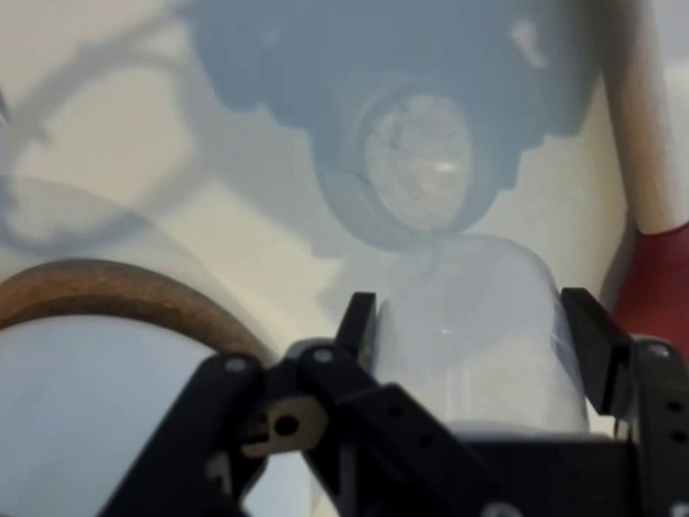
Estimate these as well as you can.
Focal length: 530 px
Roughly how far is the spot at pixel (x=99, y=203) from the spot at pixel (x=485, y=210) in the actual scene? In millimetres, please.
Around 175 millimetres

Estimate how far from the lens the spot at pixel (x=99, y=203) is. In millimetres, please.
Around 248 millimetres

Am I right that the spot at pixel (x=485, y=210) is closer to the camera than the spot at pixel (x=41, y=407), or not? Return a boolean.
False

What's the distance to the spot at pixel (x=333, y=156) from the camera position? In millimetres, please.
Around 223 millimetres

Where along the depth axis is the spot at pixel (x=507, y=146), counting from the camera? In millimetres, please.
Around 212 millimetres

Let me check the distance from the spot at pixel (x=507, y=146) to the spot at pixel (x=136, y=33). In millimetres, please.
Around 154 millimetres

